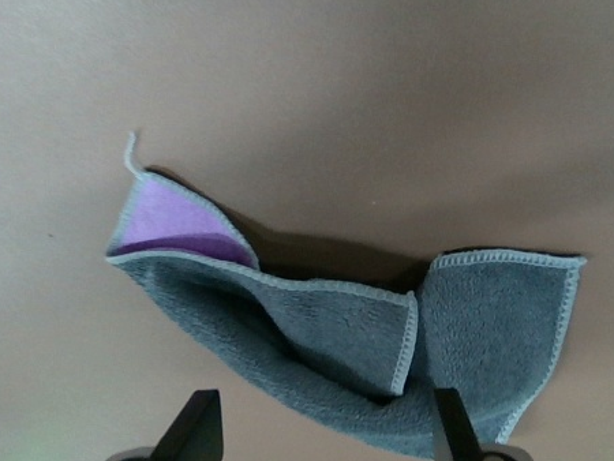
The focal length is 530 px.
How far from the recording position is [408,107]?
196 mm

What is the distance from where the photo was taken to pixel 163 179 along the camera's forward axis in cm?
25.6

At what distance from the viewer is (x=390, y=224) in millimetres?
232

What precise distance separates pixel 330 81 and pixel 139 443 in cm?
36.4

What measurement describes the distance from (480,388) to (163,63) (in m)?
0.199

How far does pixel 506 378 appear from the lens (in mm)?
236

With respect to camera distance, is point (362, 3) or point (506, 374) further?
point (506, 374)

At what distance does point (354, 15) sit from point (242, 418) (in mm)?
286

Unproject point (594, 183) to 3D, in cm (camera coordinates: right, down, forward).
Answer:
(10.9, -1.8, 18.9)

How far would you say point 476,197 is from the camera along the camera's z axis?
8.25 inches

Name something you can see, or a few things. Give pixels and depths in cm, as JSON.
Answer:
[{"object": "towel", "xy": [332, 337], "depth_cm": 24.6}]

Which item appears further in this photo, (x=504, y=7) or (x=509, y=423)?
(x=509, y=423)

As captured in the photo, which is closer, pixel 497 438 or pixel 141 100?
pixel 141 100

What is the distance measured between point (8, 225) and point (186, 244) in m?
0.120

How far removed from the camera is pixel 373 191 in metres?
0.225

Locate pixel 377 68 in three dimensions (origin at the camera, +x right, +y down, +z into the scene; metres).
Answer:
(0.026, -0.060, 0.191)

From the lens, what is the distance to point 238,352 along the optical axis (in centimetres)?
26.0

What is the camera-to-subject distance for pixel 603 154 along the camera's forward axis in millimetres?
181
